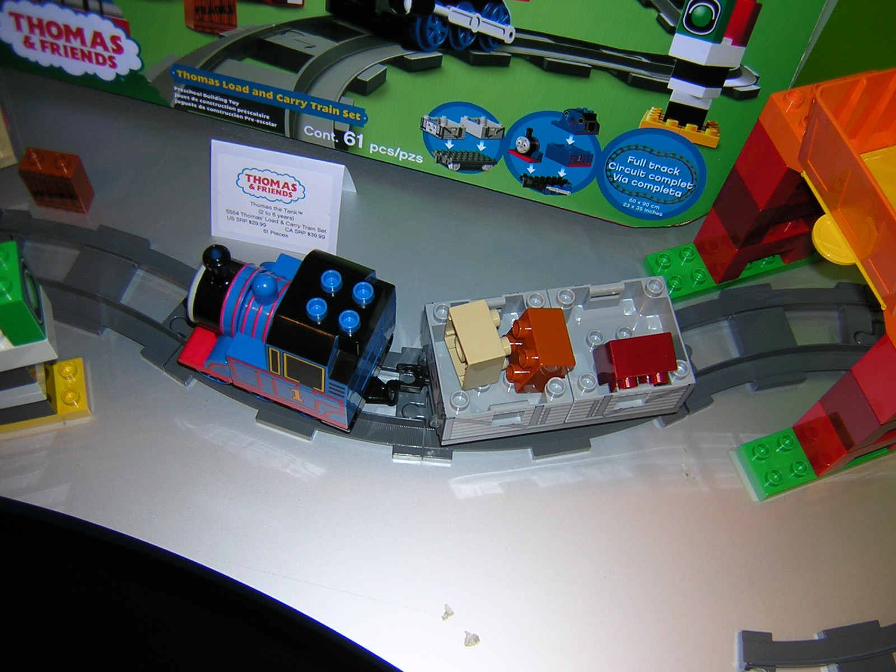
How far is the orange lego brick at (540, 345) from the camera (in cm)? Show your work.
Edge pixels: (540, 308), (540, 392)
Actual size ≈ 4.3 cm
Apparent size = 392 − 308 = 84 px
Focal length ≈ 930 px
Distance from the camera = focal length × actual size ÷ apparent size = 930 × 4.3 ÷ 84 = 47.6 cm
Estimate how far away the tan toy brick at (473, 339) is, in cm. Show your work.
Edge pixels: (463, 303), (492, 383)
Actual size ≈ 4.4 cm
Apparent size = √((492 − 463)² + (383 − 303)²) = 85 px
Distance from the camera = focal length × actual size ÷ apparent size = 930 × 4.4 ÷ 85 = 48.1 cm
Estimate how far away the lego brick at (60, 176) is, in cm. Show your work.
Edge pixels: (22, 179), (89, 179)
Actual size ≈ 4.0 cm
Apparent size = 89 − 22 = 67 px
Distance from the camera = focal length × actual size ÷ apparent size = 930 × 4.0 ÷ 67 = 55.5 cm
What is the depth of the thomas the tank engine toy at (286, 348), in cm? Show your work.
Edge pixels: (192, 280), (384, 357)
Actual size ≈ 10.5 cm
Apparent size = √((384 − 192)² + (357 − 280)²) = 207 px
Distance from the camera = focal length × actual size ÷ apparent size = 930 × 10.5 ÷ 207 = 47.2 cm
